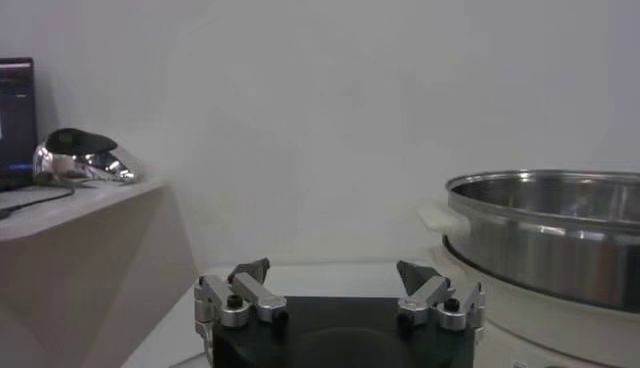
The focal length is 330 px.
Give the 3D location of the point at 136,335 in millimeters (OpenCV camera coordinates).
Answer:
(-452, 365, 795)

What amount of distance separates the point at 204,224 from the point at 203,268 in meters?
0.107

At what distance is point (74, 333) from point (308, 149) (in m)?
0.737

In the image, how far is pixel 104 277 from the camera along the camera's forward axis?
76.5cm

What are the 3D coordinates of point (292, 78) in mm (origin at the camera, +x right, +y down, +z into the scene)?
(-57, -210, 646)

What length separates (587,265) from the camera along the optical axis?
267 mm

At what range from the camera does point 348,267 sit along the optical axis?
2.285 ft

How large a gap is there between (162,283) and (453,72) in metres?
0.777

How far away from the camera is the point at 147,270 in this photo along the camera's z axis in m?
0.756

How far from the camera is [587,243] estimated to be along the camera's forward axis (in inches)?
10.37

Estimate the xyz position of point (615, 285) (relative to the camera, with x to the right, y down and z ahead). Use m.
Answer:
(0.234, 0.079, 0.259)

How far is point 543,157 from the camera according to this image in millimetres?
649

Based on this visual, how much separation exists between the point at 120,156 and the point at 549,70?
2.747 ft

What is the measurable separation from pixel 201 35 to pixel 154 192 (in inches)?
13.48

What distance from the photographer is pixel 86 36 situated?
65.2 centimetres

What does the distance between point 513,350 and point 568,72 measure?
21.68 inches

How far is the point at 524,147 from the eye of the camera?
648 mm

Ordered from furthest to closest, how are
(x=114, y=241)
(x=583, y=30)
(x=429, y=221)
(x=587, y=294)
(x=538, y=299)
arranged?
(x=114, y=241) > (x=583, y=30) > (x=429, y=221) > (x=538, y=299) > (x=587, y=294)

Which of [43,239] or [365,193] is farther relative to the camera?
[43,239]

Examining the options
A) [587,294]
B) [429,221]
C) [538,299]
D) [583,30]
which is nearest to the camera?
[587,294]

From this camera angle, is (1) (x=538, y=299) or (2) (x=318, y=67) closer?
(1) (x=538, y=299)

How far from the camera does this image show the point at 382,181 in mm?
680

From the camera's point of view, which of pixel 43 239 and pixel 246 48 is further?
pixel 43 239
